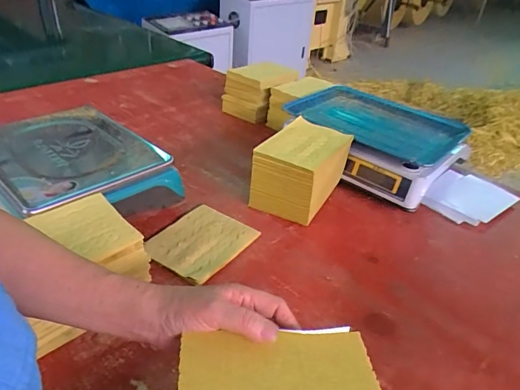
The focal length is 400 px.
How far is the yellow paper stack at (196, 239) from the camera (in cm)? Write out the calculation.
Endpoints: (145, 249), (260, 234)
Physical size ≈ 18.4 cm
Apparent size = √((260 - 145)² + (249 - 234)²) = 116 px
Distance from the camera = focal length · physical size / apparent size = 400 · 18.4 / 116 = 63.4 cm
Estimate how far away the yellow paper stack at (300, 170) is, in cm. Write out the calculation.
Endpoints: (310, 123), (278, 217)
Physical size ≈ 18.3 cm
Apparent size = √((310 - 278)² + (217 - 123)²) = 99 px
Distance from the camera = focal length · physical size / apparent size = 400 · 18.3 / 99 = 73.9 cm
